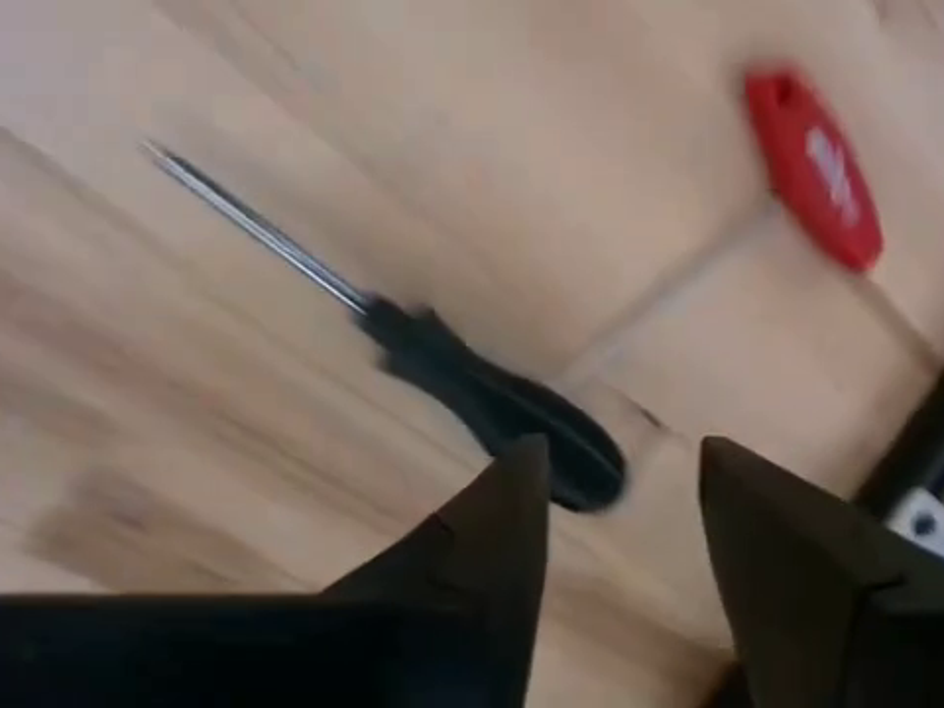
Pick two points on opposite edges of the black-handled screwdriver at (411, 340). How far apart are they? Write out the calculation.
Physical size ≈ 15.1 cm
Edge pixels: (150, 148), (620, 494)
Size in pixels = √((620 - 150)² + (494 - 148)²) = 584 px
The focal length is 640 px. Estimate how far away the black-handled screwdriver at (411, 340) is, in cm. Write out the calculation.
Distance from the camera = focal length · physical size / size in pixels = 640 · 15.1 / 584 = 16.5 cm
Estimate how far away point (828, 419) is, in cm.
23.8
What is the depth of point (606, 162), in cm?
18.9
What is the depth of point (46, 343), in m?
0.15
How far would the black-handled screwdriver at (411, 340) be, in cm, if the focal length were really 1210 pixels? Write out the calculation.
Distance from the camera = focal length · physical size / size in pixels = 1210 · 15.1 / 584 = 31.3 cm
